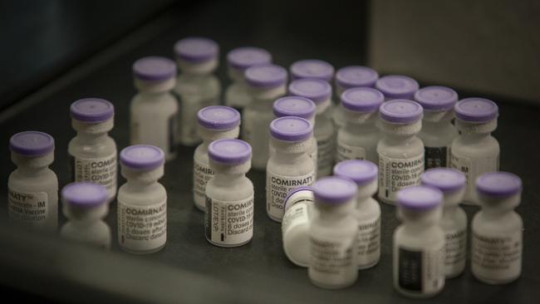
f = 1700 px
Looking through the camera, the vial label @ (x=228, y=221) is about 570 millimeters away.
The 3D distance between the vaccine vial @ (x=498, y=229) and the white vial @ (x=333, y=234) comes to 53 millimeters.
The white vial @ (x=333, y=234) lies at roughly 536 millimeters from the camera.
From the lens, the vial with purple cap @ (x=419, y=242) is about 532 millimeters away.
